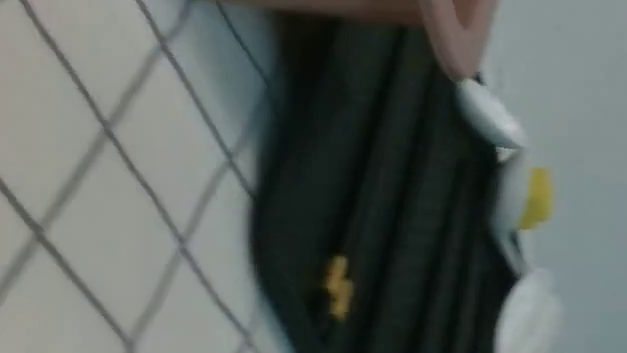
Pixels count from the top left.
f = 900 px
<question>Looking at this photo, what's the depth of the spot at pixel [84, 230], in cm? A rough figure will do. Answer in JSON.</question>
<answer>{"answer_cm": 24}</answer>
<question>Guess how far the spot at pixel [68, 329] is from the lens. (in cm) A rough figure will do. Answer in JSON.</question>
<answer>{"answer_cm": 23}</answer>
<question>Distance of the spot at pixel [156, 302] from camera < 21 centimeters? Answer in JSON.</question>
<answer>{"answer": false}</answer>
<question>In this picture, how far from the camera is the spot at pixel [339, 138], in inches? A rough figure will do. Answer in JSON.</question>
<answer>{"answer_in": 16}</answer>
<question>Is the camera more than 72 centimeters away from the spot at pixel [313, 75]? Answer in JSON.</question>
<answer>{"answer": false}</answer>
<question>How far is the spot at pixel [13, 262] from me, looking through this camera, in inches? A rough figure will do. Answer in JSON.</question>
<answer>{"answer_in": 8}</answer>
